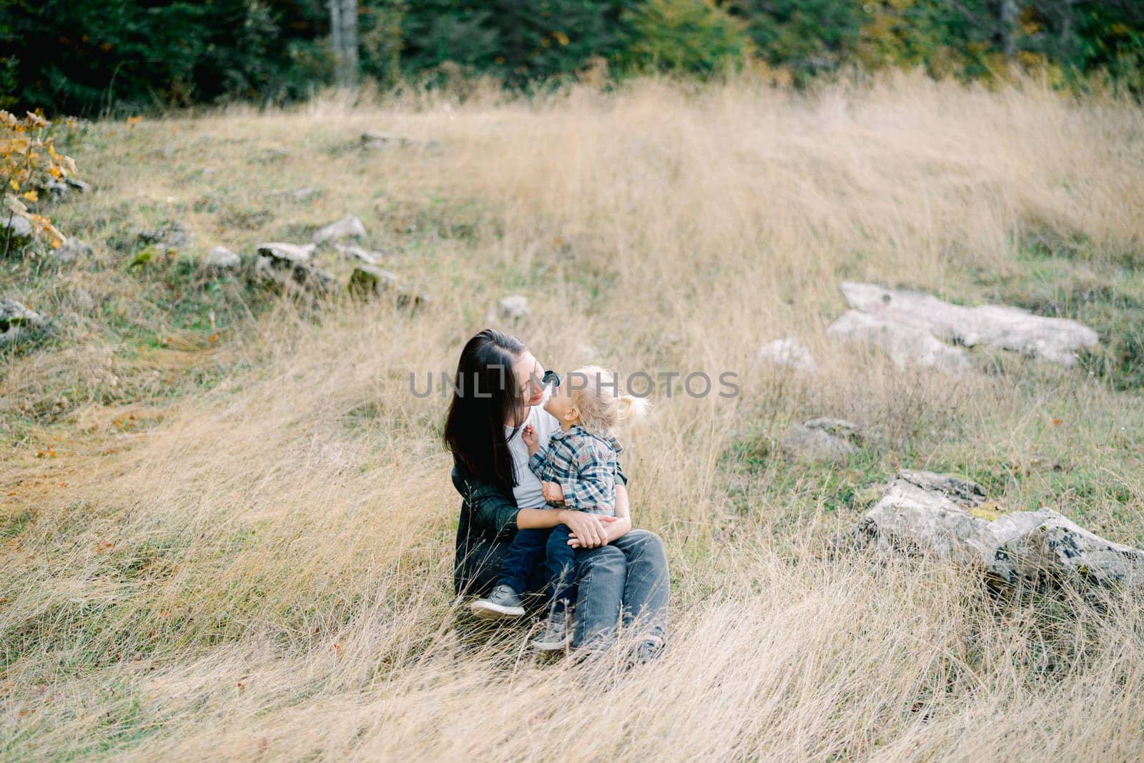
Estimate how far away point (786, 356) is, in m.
5.105
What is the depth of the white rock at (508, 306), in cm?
578.5
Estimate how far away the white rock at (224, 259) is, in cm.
602.3
